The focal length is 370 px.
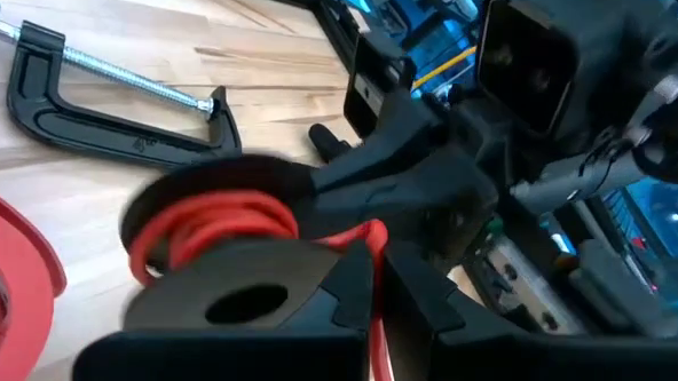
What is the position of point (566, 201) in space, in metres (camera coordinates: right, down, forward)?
(0.111, 0.006, 0.182)

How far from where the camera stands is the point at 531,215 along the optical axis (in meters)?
0.141

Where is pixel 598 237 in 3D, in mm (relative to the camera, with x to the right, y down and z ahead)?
(523, 95, 750)

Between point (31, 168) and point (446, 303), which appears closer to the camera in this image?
point (446, 303)

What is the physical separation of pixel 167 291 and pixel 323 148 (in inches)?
12.17

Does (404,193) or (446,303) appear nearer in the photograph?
(446,303)

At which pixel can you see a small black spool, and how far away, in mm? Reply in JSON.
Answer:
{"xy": [220, 240], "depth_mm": 111}

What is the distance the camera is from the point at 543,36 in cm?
12.5

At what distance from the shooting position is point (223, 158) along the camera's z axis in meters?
0.112

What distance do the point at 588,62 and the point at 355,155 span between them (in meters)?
0.084

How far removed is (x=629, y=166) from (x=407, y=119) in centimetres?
12.5

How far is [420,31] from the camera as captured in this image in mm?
2015

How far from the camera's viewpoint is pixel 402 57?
0.188m

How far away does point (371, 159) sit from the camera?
15.1 centimetres

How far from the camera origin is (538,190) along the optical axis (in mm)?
165

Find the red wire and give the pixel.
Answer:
(371,237)

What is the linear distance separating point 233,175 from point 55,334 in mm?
150

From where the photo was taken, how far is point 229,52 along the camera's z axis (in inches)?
15.20

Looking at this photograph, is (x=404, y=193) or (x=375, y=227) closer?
(x=375, y=227)
